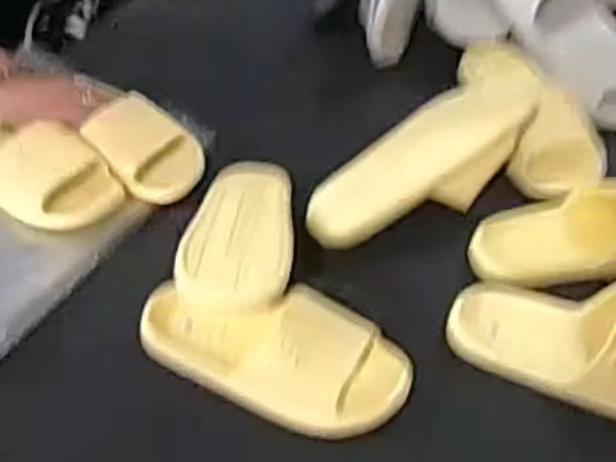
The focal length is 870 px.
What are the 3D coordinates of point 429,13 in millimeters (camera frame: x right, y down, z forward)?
(157, -281, 1126)

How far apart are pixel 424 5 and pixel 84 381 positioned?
2.181 feet

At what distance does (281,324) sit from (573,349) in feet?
0.861

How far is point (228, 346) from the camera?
0.788 metres

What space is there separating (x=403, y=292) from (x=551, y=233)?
160mm

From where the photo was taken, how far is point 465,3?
3.679ft

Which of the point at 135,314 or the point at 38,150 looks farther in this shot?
the point at 38,150

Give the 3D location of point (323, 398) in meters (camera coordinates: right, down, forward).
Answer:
(0.013, 0.144, 0.744)

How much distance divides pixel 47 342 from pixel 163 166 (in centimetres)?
24.4

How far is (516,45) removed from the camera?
110.5cm

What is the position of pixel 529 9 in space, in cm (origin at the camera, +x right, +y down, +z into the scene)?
(27.8, -27.9, 109.7)

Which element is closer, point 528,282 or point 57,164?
point 528,282

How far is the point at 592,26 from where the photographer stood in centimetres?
107.1

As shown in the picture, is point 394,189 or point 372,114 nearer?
point 394,189

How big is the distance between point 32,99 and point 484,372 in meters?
0.571

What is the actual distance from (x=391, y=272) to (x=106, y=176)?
0.326m

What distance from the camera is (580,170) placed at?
0.960m

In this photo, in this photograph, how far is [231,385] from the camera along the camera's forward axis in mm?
744

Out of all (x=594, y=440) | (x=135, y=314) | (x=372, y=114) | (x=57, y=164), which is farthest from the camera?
(x=372, y=114)

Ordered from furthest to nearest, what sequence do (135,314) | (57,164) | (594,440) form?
(57,164) → (135,314) → (594,440)

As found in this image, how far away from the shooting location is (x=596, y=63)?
105.0 cm

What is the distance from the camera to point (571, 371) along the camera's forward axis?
76.7 centimetres

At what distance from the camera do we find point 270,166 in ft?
3.064
